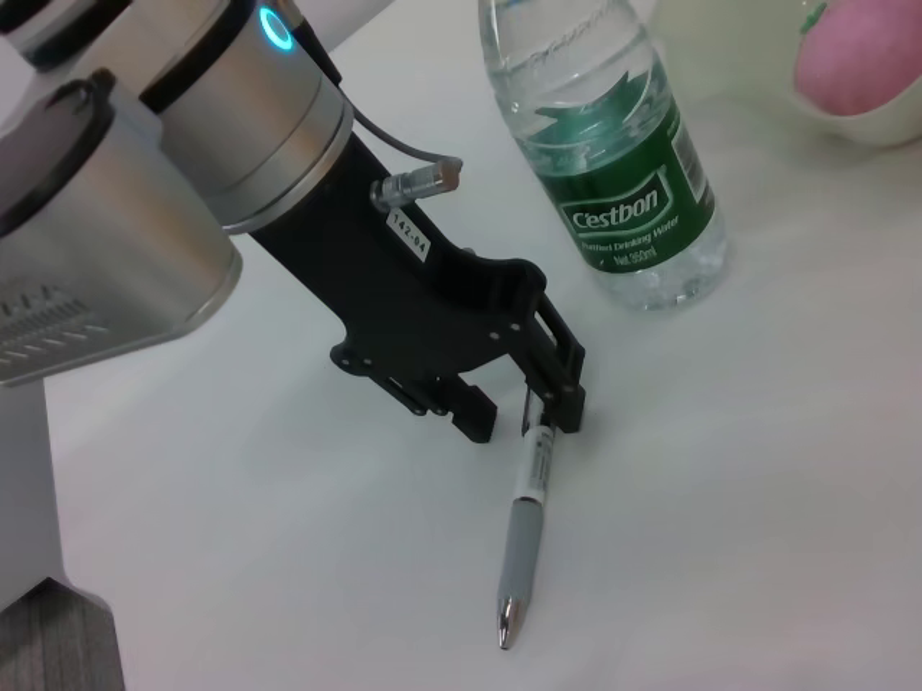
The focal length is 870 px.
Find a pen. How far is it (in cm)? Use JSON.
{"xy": [522, 537], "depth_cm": 32.2}
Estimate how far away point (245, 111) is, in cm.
22.6
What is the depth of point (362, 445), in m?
0.41
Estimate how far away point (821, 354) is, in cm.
31.9
